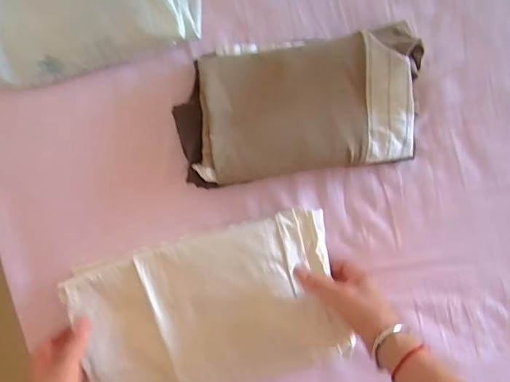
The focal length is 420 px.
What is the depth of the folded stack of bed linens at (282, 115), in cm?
48.5
